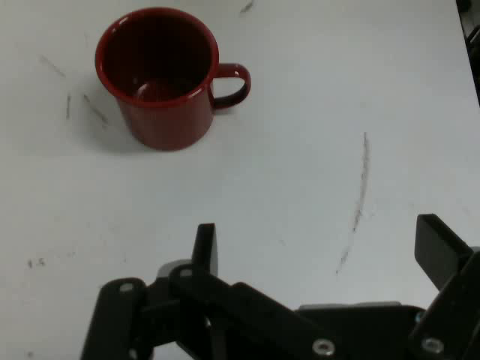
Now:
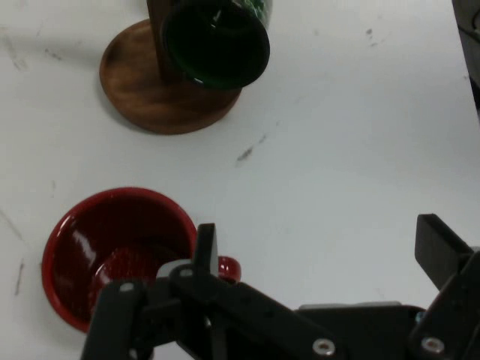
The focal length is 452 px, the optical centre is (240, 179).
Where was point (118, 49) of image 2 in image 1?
out of view
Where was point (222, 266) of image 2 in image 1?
[236, 73]
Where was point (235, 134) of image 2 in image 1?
out of view
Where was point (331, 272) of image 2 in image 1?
[325, 95]
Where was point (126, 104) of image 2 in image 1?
out of view
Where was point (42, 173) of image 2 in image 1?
[75, 28]
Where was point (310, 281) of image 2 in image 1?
[308, 102]
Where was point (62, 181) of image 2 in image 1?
[93, 34]
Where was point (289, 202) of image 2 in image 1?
[288, 44]
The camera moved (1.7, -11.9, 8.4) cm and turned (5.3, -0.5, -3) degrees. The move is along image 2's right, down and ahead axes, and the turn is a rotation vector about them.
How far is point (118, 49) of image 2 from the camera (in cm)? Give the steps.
Match in image 1: out of view, so can't triangulate
Estimated depth ≈ 48.4 cm
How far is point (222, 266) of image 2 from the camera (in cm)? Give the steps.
Match in image 1: (236, 73)
Lens distortion: small
Corrected for the turn = (236, 73) rotated by (-5.3, 0.5, 3) degrees = (244, 116)
Parallax in y = 116 - 266 = -150 px
Pixels from centre = 116 - 179 = -63 px
Depth = (focal length * move down - pixels from centre * move ahead) / parallax = (452 * (-11.9) - (-63) * 8.4) / (-150) = (-5378.8 - (-529.2)) / (-150) = -4849.6 / (-150) = 32.3 cm
